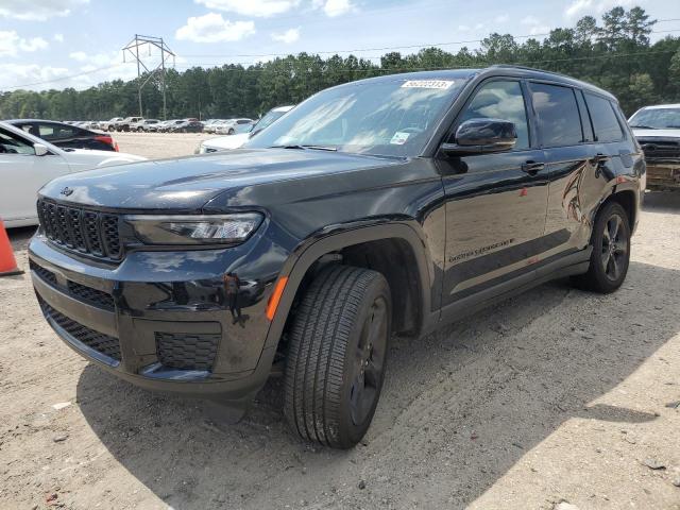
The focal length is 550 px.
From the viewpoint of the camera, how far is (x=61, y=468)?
97.3 inches

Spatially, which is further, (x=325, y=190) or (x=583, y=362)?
(x=583, y=362)

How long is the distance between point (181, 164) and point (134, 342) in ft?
3.31

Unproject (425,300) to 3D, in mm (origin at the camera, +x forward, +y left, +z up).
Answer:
(2842, -438, -231)

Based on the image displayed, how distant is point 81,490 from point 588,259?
13.0 ft

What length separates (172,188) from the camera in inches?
87.6

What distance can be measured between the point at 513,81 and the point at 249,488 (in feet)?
9.84

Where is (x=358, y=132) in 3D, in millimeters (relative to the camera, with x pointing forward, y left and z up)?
(3273, -110, 724)

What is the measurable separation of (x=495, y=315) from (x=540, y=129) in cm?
147

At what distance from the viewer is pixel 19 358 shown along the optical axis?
3588mm

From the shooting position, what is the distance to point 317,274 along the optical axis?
2.51 meters

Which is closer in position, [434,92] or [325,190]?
[325,190]

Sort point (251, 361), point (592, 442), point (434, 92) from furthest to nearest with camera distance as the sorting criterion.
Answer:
point (434, 92), point (592, 442), point (251, 361)

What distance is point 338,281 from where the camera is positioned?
8.05 ft

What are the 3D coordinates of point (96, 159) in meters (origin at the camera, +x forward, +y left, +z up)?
(7.86, 3.46, 1.35)

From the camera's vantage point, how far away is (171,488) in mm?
2342

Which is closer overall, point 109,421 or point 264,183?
point 264,183

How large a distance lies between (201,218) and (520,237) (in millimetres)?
2236

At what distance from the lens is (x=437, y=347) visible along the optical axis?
12.5ft

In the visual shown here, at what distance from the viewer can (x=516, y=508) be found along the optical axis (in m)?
2.22

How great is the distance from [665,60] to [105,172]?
300ft

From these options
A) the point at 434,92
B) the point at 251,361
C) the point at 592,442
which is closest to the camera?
the point at 251,361

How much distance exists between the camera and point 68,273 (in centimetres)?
238
